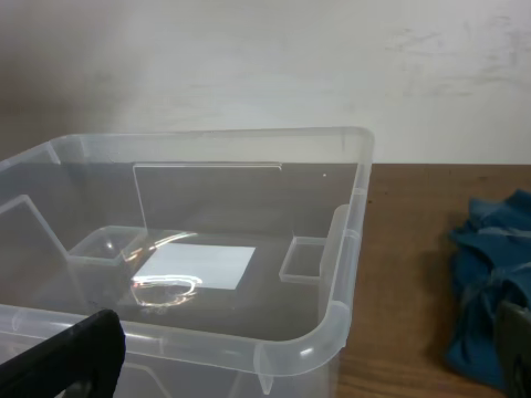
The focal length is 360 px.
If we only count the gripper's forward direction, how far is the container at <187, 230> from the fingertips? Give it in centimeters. around 33.9 cm
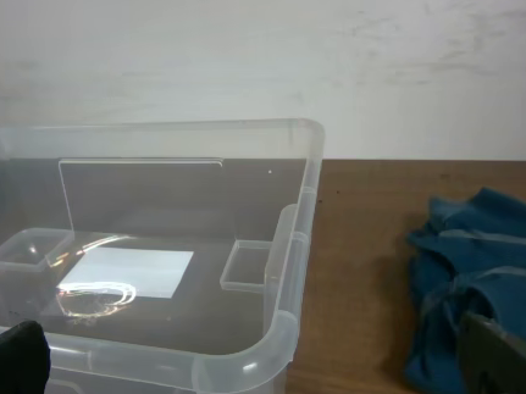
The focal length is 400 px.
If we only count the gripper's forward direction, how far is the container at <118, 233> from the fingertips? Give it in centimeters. around 33.9 cm
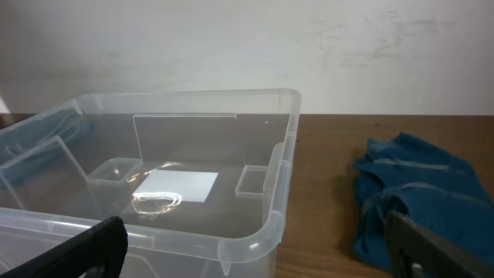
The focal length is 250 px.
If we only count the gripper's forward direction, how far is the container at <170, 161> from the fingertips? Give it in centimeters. around 33.9 cm
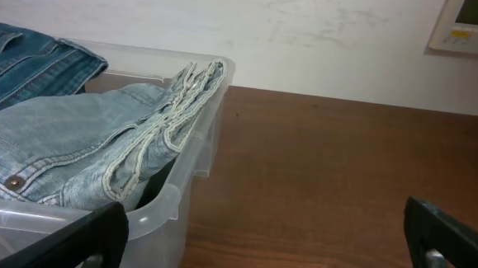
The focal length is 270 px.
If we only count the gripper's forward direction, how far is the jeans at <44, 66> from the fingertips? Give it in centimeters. around 22.7 cm
